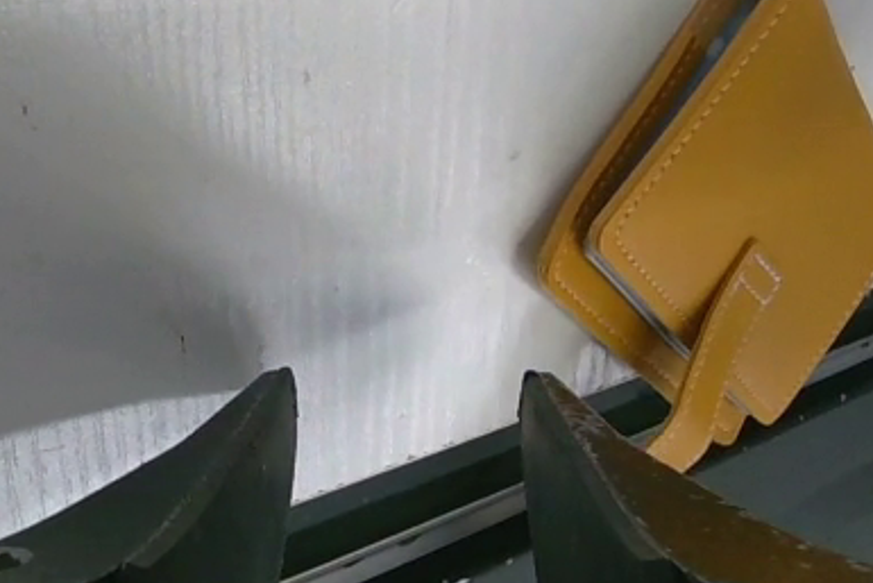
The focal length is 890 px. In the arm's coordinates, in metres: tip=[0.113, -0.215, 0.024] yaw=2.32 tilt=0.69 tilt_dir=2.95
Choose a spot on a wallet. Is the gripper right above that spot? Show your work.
Wallet: pixel (724, 232)
Where the gripper would land: (344, 350)
Error right in the picture ≈ 0.083 m
Error up in the picture ≈ 0.009 m
Picture right, in the arm's axes = (cos(yaw), sin(yaw)) = (cos(2.32), sin(2.32)) = (-0.681, 0.732)
Picture up, in the arm's axes = (-sin(yaw), cos(yaw)) = (-0.732, -0.681)
Move = error right × picture right + error up × picture up = 0.083 × (-0.681, 0.732) + 0.009 × (-0.732, -0.681) = (-0.063, 0.055) m
Goal = tip + move = (0.113, -0.215) + (-0.063, 0.055) = (0.050, -0.160) m
Distance to move = √((-0.063)² + 0.055²) = 0.084 m
Lined up (within 0.02 m)? 0.084 ≥ 0.02, so no
